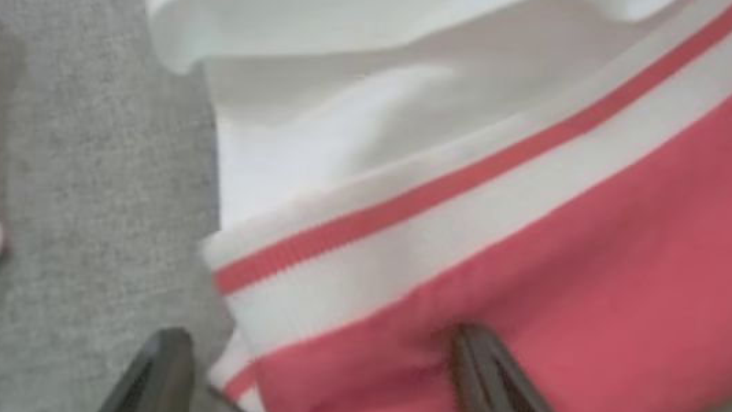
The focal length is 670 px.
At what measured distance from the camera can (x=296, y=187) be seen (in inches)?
3.86

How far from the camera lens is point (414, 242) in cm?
9.9

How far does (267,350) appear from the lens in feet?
0.293

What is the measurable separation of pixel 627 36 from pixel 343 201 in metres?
0.057

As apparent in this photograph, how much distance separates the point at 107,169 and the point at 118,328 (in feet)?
0.120

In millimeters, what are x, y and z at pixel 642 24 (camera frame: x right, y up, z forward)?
(45, 29, 117)

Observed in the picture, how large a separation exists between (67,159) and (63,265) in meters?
0.026

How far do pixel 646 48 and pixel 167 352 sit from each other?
0.091 meters

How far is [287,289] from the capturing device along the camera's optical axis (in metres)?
0.092

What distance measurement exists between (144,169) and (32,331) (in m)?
0.038

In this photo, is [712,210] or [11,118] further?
[11,118]

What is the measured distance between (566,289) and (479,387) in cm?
2.5

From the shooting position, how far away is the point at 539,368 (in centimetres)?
9.7

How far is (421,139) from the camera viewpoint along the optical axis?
0.105 meters

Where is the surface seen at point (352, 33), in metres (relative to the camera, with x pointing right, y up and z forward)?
(-0.002, 0.026, 0.106)

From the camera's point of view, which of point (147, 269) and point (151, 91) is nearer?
point (147, 269)

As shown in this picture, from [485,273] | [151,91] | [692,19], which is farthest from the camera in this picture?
[151,91]

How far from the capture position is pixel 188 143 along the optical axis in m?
0.129

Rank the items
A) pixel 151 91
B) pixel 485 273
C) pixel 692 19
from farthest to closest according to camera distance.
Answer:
1. pixel 151 91
2. pixel 692 19
3. pixel 485 273

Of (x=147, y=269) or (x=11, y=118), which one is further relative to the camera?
(x=11, y=118)

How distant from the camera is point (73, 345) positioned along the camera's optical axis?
0.097 meters

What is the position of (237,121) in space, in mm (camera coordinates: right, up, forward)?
(-20, 13, 104)

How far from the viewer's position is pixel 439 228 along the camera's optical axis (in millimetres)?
101
